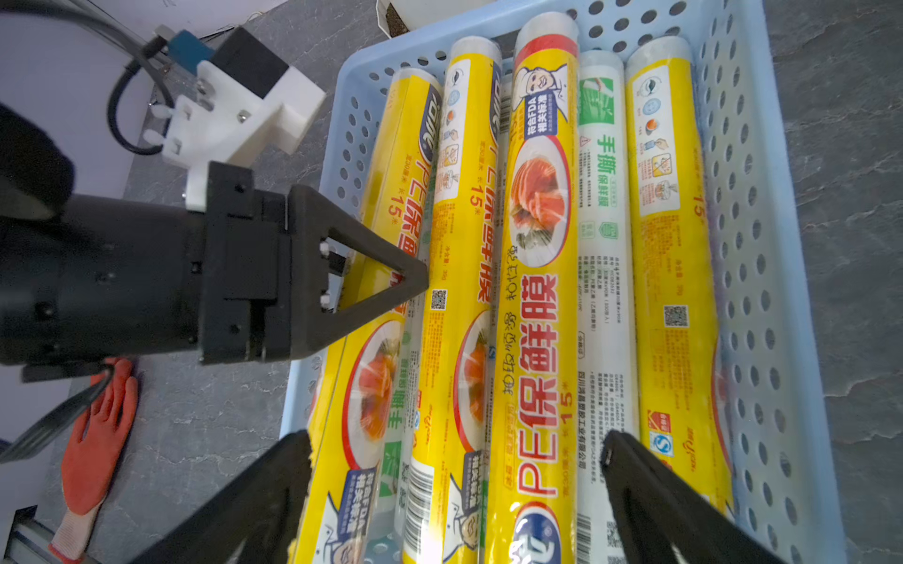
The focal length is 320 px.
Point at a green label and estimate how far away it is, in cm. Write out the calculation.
Position in the image: (597, 89)
Opposite edges: (596, 78), (596, 123)
Size in pixels = 123 - 78 = 45 px
Physical size: about 2.9 cm
Distance = focal length * physical size / size in pixels = 320 * 2.9 / 45 = 20.6 cm
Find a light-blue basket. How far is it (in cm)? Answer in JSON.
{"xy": [785, 486], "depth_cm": 12.3}
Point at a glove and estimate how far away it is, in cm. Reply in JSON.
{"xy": [95, 447], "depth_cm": 39.1}
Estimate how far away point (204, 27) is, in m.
0.54
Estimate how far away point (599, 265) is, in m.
0.18
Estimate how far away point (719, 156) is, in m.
0.17
